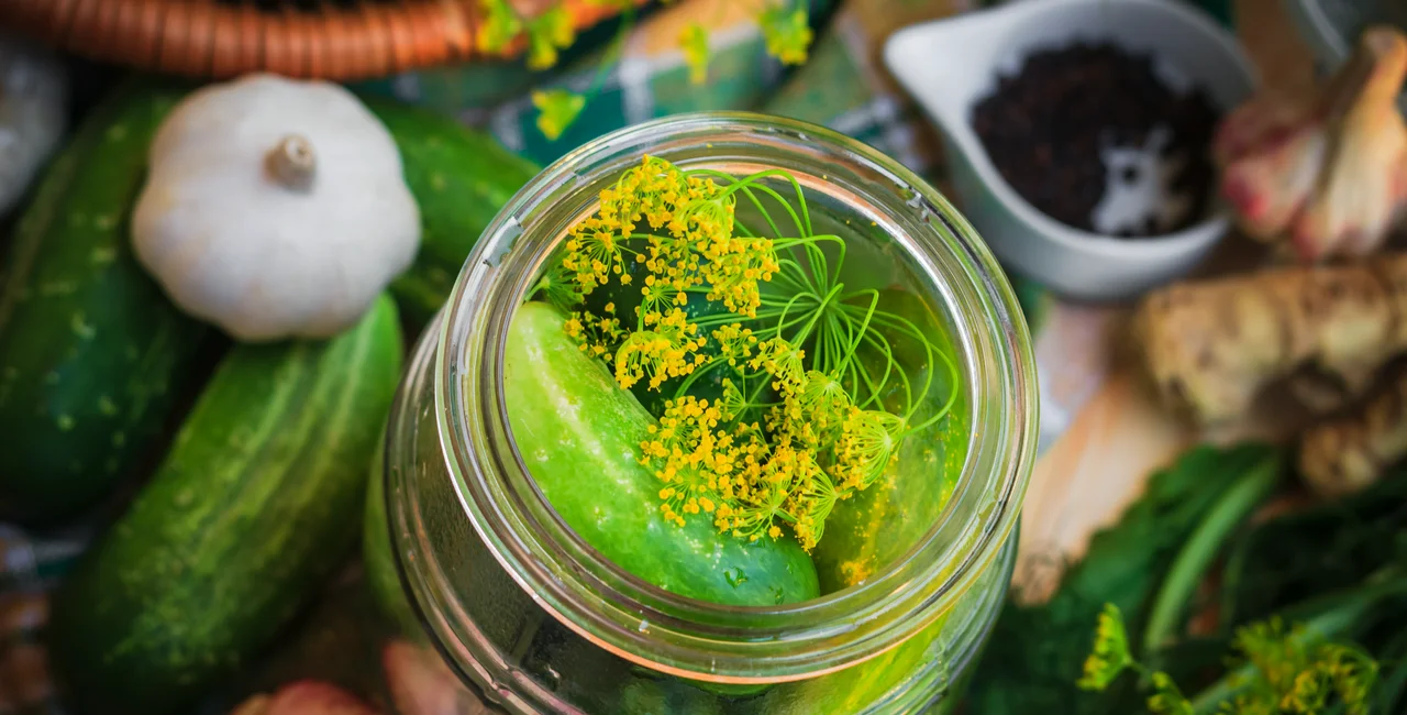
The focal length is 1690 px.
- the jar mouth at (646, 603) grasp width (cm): 10
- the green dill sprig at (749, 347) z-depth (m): 0.27
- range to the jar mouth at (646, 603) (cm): 26
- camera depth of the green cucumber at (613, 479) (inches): 11
